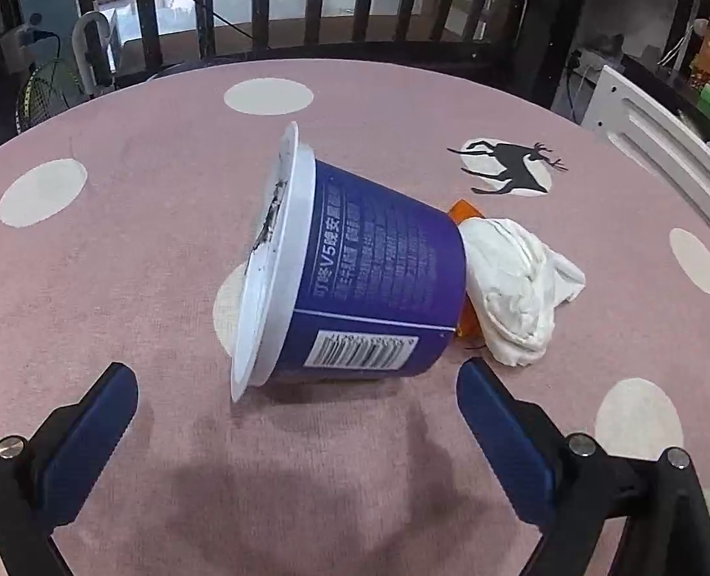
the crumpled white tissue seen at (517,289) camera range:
144 mm
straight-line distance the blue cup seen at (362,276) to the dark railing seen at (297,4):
1010 mm
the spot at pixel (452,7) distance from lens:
1011 mm
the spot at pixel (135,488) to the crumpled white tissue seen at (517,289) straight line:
160 mm
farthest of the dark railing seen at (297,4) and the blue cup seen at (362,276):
the dark railing
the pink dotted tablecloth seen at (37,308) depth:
148 mm
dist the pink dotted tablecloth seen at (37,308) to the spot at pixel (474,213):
217 mm
